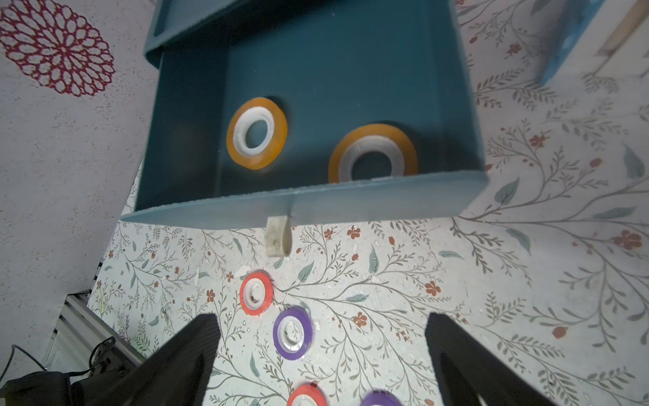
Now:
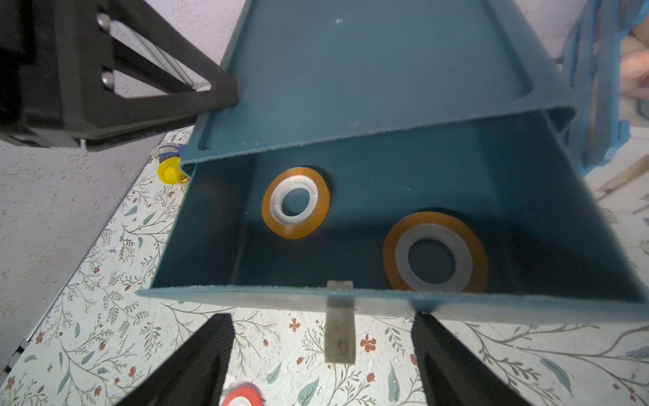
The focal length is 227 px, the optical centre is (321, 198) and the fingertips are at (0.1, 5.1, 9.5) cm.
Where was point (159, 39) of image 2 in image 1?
out of view
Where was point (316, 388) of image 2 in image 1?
[312, 269]
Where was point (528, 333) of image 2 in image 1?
[499, 209]
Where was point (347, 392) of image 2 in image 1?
[336, 269]
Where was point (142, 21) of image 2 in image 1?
out of view
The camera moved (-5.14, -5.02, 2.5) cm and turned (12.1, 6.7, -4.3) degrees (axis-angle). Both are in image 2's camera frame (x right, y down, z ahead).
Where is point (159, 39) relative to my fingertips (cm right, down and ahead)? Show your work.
In image 1: out of view, so can't triangulate
Estimated depth: about 10.8 cm
Right of the camera: about -7.7 cm
Down from the camera: about -7.1 cm
Offset = (right, down, depth) - fingertips = (-7.7, -7.1, 10.8) - (0.1, 5.1, 9.5) = (-7.8, -12.2, 1.3) cm
If I closed now, would that point be between the fingertips? no
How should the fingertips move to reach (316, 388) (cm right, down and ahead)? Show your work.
In image 1: (312, 269)
Lens distortion: small, but non-square pixels can throw off triangulation
Estimated depth: about 25.7 cm
Right of the camera: about -0.5 cm
Down from the camera: about 20.1 cm
Offset = (right, down, depth) - fingertips = (-0.5, 20.1, 25.7) - (0.1, 5.1, 9.5) = (-0.6, 15.0, 16.2) cm
If I closed now, would that point be between the fingertips? no
